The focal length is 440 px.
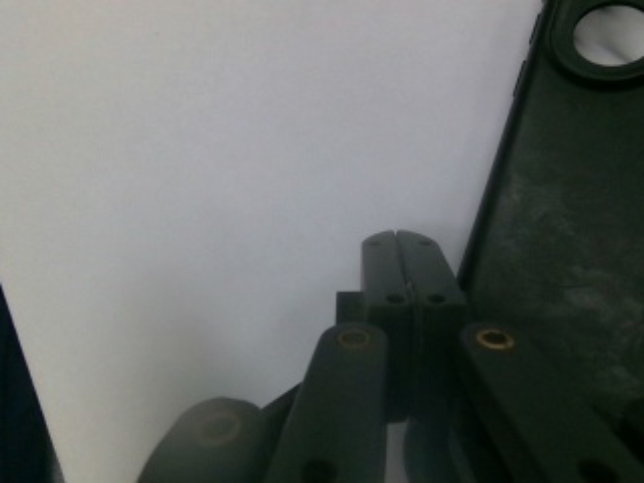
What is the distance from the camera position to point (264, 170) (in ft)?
0.451

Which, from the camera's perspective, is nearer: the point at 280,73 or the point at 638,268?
the point at 638,268

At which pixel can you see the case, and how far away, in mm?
(636,250), 79 mm

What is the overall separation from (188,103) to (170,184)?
29 millimetres

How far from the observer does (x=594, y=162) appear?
8.4cm

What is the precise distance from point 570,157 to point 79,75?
0.174 meters

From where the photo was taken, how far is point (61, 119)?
170 millimetres

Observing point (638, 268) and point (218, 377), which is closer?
point (638, 268)

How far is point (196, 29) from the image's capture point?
0.160 metres

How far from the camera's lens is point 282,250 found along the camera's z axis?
129 millimetres

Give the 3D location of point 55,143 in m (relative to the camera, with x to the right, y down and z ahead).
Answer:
(-0.097, -0.036, 0.168)

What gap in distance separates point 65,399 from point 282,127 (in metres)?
0.109

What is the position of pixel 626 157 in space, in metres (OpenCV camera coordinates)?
(0.061, -0.017, 0.082)

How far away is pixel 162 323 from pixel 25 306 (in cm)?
5.4

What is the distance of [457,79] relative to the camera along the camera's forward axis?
0.123m

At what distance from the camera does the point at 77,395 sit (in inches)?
5.59

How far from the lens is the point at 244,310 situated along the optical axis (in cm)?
12.8

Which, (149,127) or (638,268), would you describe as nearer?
(638,268)
